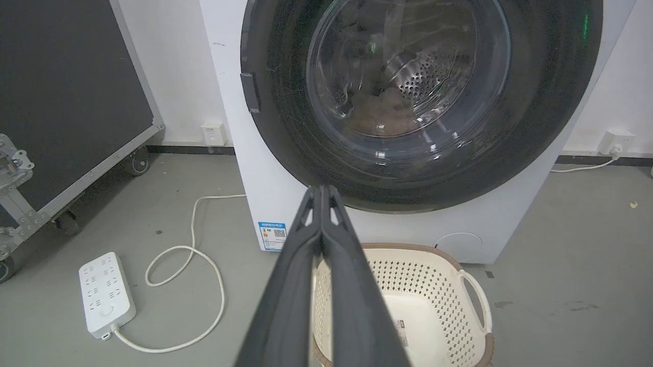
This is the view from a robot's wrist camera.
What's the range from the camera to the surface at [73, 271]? It's roughly 68.0 centimetres from the lens.
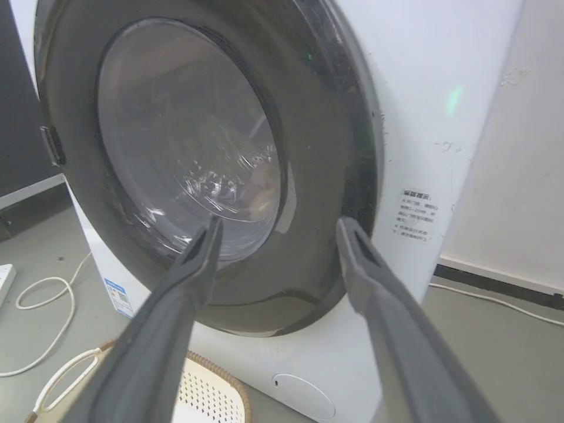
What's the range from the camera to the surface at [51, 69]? It's roughly 35.2 centimetres from the lens.
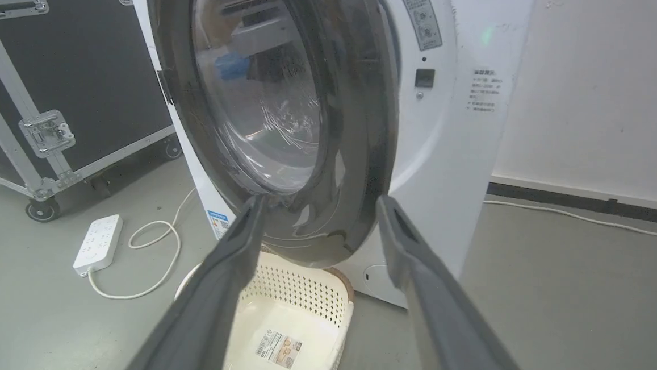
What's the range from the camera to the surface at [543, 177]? It's roughly 83.9 centimetres from the lens.
